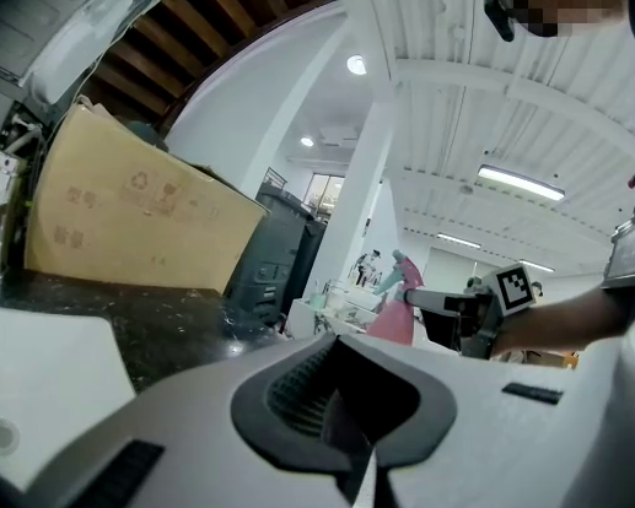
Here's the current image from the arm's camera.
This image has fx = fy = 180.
> What's the distance from my viewpoint to the spot at column 241, row 117?
~0.82 meters
> What's the distance from my viewpoint to the spray bottle @ column 397, row 309?
~0.27 meters
> What's the distance from my viewpoint to the spot at column 213, row 296?
~0.46 meters
> What's the distance from my viewpoint to the spot at column 458, row 145?
~1.76 meters
> What's the distance from my viewpoint to the spot at column 358, row 198?
~1.40 meters
